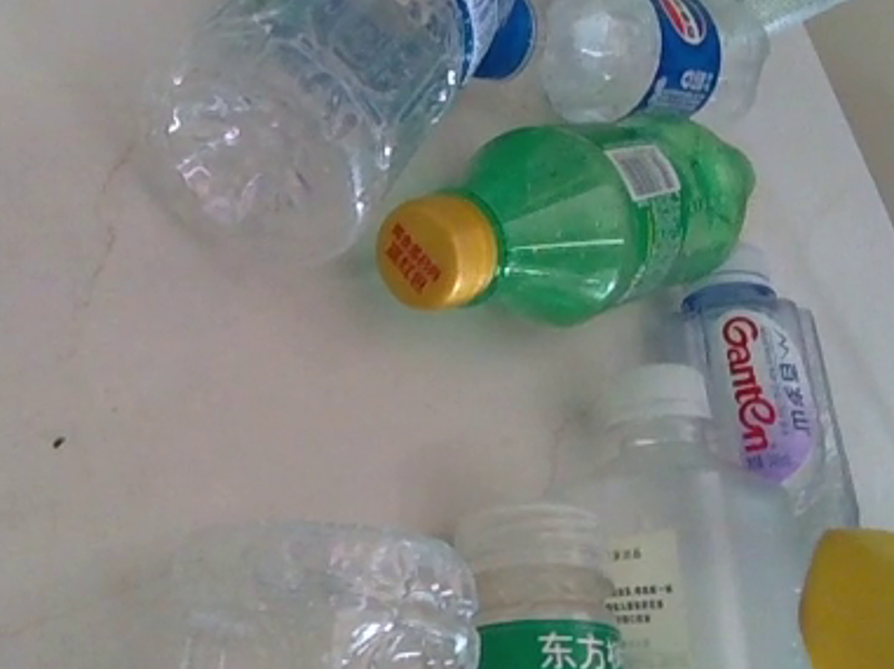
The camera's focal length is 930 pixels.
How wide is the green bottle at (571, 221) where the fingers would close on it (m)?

0.058 meters

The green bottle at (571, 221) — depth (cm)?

25.4 centimeters

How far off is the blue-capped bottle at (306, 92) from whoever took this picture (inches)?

7.7 inches

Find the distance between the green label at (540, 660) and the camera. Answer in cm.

20.4 centimeters

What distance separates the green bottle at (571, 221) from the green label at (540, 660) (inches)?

4.4 inches

